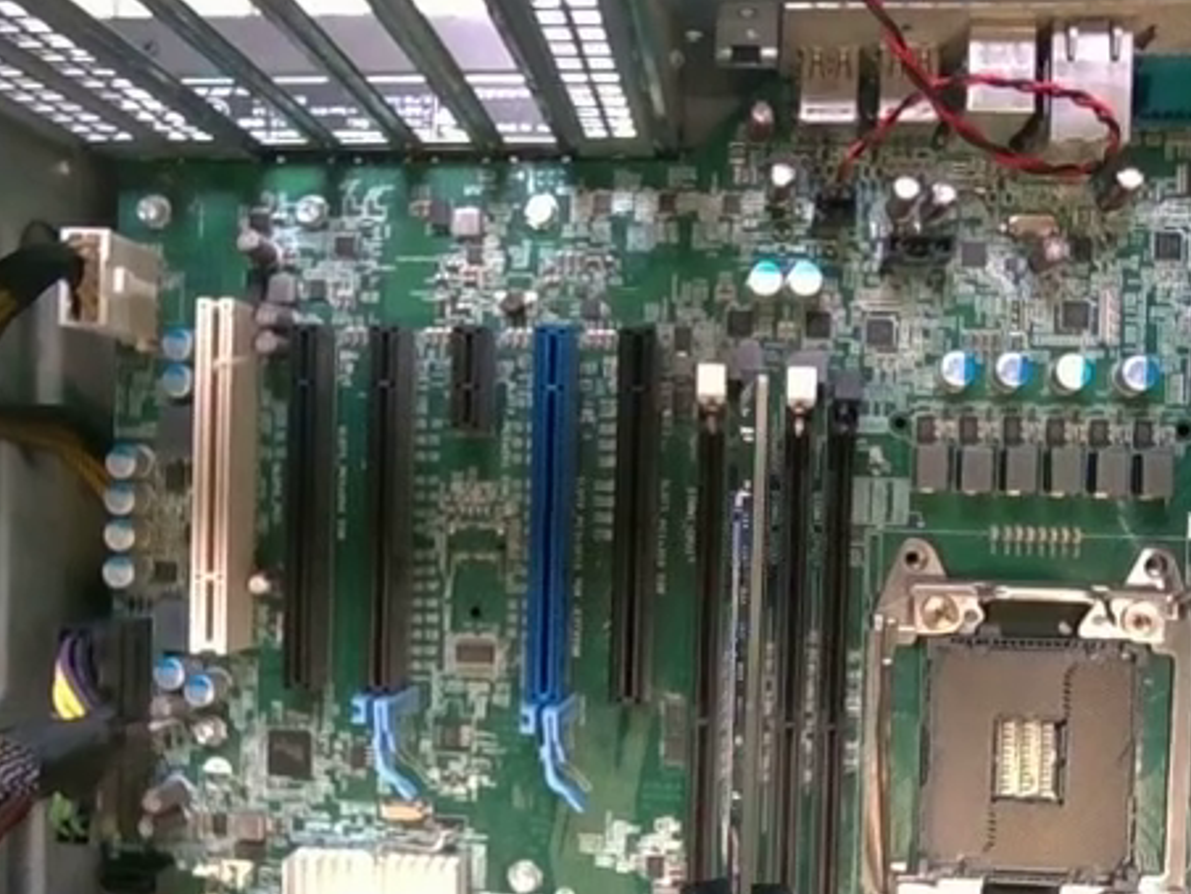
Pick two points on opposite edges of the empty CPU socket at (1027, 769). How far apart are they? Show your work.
Actual span ≈ 7.1 cm
Endpoints: (889, 765), (1189, 774)
Apparent span = √((1189 − 889)² + (774 − 765)²) = 300 px
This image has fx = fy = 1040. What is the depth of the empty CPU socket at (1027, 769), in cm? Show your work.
Distance from the camera = focal length × actual span ÷ apparent span = 1040 × 7.1 ÷ 300 = 24.6 cm
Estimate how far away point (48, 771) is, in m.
0.197
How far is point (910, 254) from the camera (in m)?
0.247
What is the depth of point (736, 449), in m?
0.253
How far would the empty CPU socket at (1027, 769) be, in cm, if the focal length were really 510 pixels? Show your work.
Distance from the camera = focal length × actual span ÷ apparent span = 510 × 7.1 ÷ 300 = 12.1 cm
